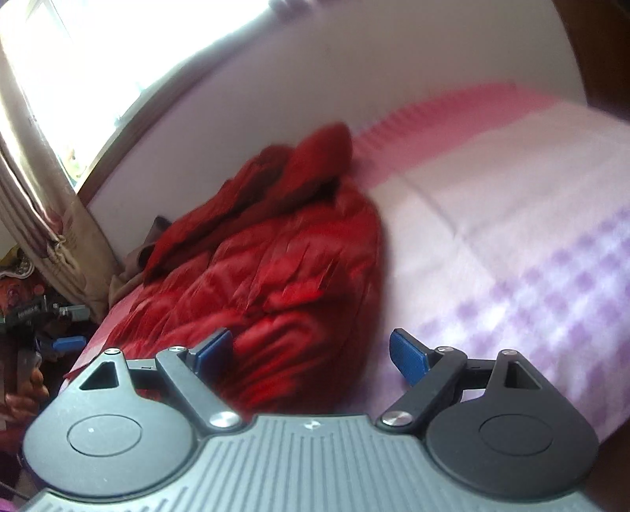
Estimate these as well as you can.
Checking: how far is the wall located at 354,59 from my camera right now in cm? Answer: 52.0 centimeters
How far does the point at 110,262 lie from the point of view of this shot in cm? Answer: 93.3 centimeters
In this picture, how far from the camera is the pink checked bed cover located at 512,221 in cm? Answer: 17.7 centimeters
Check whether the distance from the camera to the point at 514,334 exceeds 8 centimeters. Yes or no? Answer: Yes
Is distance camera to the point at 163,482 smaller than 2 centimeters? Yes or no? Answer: No
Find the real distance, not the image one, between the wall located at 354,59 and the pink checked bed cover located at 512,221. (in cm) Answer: 53.8 centimeters
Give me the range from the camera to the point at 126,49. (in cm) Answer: 54.7 centimeters
